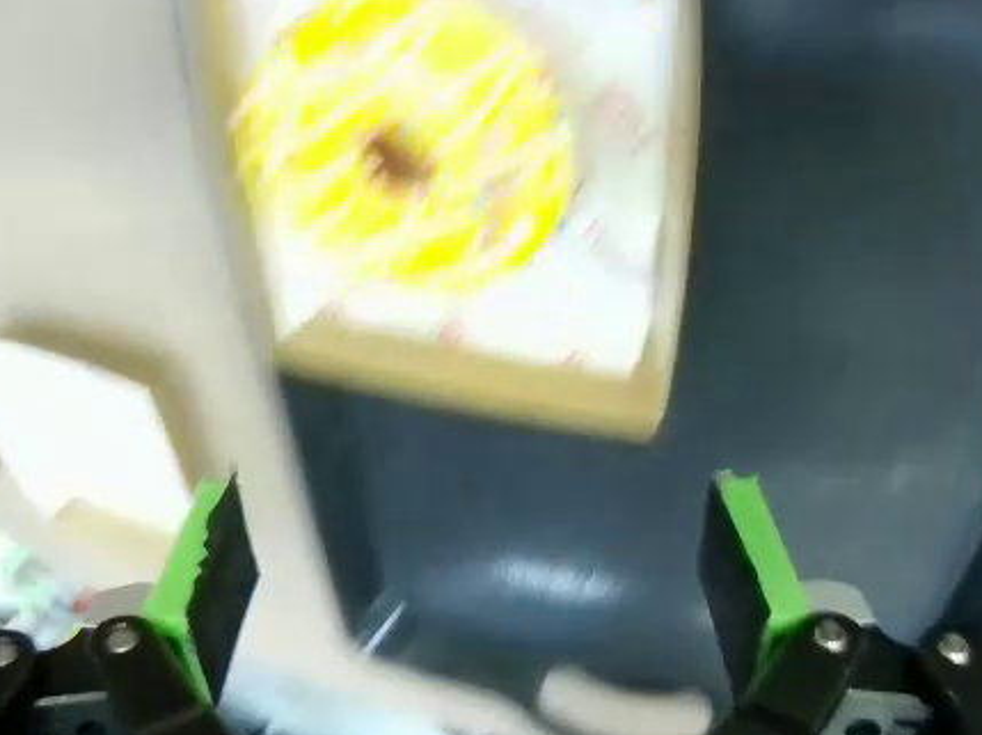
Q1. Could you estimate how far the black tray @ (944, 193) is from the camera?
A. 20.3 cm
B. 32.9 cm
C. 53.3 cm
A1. A

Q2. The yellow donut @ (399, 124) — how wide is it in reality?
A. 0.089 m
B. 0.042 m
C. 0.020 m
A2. A

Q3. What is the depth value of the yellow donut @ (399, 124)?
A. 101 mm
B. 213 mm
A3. B

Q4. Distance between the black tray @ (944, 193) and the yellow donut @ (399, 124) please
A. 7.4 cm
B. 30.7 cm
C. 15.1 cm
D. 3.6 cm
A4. C

